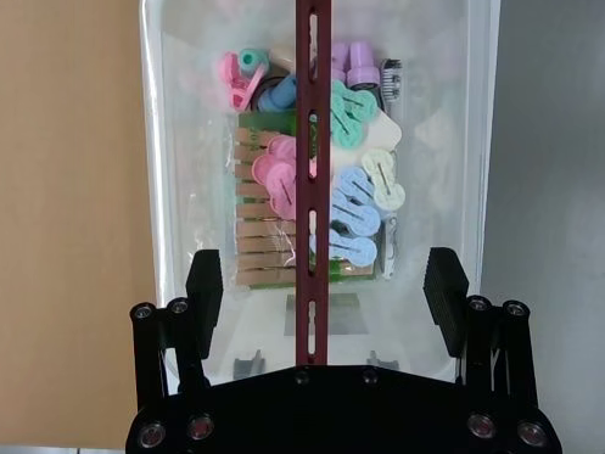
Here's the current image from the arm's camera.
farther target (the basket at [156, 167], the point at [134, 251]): The point at [134, 251]
